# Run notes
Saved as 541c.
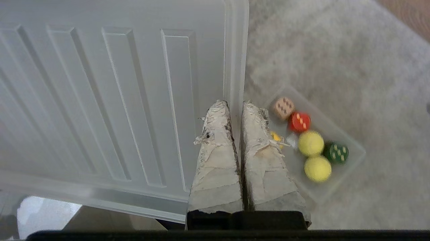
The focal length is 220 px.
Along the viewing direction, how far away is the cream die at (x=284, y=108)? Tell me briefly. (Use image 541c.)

Close to 57.5 centimeters.

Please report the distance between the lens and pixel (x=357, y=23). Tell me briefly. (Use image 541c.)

Maybe 65.7 centimeters.

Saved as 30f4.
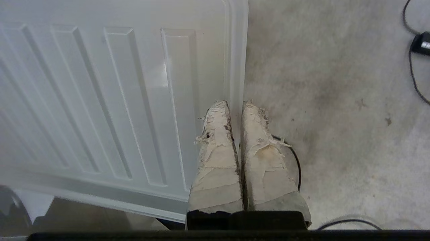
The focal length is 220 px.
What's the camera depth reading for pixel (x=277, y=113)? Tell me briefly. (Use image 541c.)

58.8 centimeters.

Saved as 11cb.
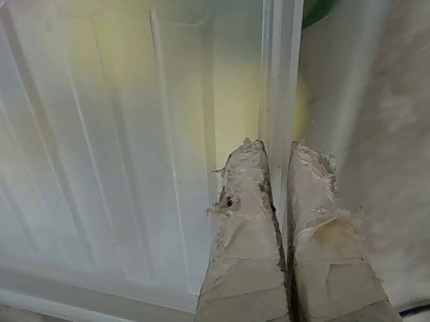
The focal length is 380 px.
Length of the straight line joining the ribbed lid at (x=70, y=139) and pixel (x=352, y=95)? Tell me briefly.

16.6 centimeters

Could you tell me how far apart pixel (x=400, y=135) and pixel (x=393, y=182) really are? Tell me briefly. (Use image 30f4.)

Best guess: 12.9 centimeters.

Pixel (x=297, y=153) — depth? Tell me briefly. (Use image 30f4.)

I'd estimate 58.5 centimeters.

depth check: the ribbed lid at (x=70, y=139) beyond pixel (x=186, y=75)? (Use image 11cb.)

Yes

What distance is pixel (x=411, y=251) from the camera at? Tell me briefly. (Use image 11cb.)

I'd say 25.6 centimeters.

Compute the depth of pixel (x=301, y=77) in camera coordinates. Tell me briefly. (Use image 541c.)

Looks like 64.0 centimeters.

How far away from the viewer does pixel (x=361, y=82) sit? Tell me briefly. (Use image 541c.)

Roughly 62.1 centimeters.

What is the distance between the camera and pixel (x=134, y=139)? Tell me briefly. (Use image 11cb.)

Approximately 21.7 centimeters.

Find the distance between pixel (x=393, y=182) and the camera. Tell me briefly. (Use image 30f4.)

That's 57.0 centimeters.

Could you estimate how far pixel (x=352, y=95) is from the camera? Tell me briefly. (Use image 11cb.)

Estimated at 20.9 centimeters.

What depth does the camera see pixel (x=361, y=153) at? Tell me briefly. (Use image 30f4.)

It's roughly 57.7 centimeters from the lens.

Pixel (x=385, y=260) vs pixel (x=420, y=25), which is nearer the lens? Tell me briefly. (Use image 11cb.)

Pixel (x=420, y=25) is closest.

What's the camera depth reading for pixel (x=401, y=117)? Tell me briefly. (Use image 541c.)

It's about 59.3 centimeters away.

